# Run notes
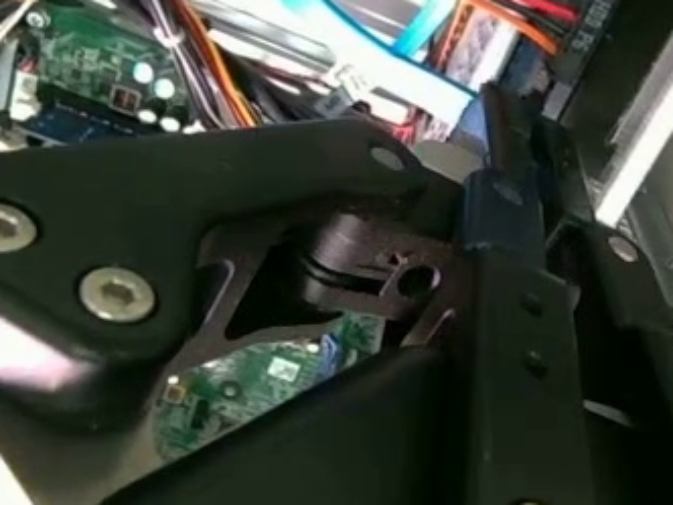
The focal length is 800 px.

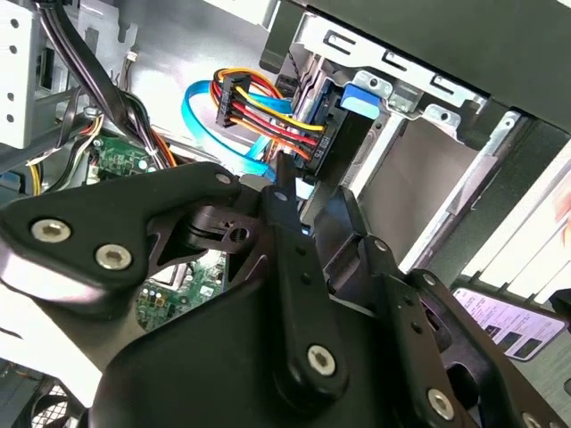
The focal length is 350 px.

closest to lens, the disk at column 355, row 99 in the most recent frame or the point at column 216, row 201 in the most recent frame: The point at column 216, row 201 in the most recent frame.
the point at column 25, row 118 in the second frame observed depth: 6 inches.
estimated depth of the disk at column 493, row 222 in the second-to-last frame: 4 inches.
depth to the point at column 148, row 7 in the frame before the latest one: 10 inches.
